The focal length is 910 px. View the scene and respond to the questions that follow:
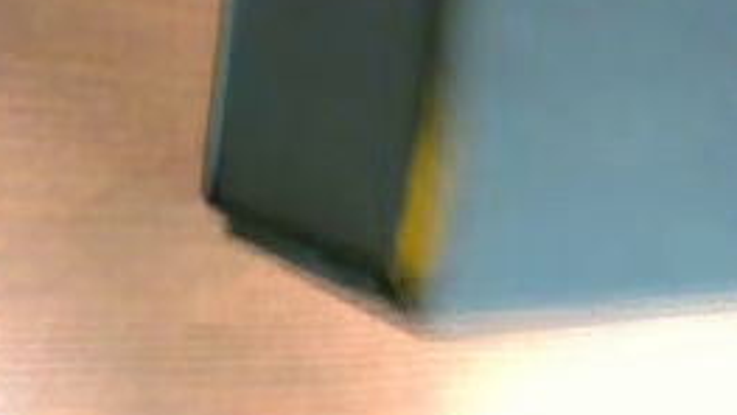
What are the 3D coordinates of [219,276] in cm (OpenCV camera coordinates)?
(-4.2, 1.9, 25.1)

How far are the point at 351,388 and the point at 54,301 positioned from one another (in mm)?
101

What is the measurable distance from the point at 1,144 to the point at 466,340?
166 millimetres

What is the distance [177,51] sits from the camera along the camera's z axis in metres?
0.230

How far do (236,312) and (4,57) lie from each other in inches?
3.79

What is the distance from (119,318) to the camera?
236mm

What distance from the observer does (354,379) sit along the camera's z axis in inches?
11.25

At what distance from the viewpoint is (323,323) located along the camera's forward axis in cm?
27.4

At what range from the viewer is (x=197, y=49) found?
23.3cm

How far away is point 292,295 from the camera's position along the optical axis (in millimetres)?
266

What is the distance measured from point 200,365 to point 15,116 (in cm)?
8.8

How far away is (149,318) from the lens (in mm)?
241

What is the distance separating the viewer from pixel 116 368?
238 millimetres

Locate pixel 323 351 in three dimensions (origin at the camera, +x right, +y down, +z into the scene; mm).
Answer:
(-14, 43, 276)

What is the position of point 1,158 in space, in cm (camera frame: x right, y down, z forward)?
(-8.9, -1.2, 20.9)

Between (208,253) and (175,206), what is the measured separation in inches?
0.69

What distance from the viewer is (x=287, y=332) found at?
26.8 centimetres
